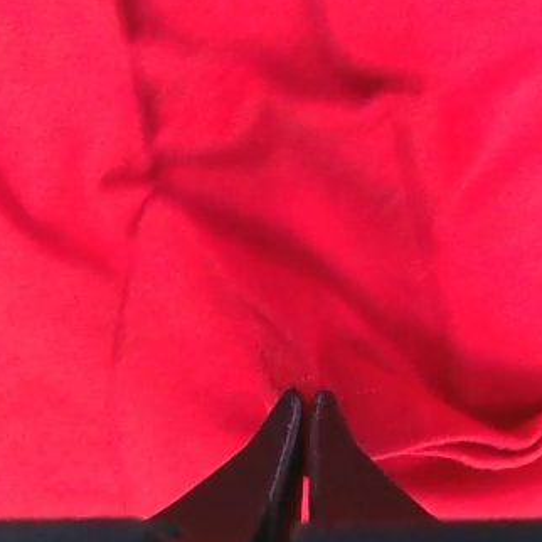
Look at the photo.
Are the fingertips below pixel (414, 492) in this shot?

no

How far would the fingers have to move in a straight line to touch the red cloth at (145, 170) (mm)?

about 65 millimeters

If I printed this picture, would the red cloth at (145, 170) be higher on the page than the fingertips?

yes

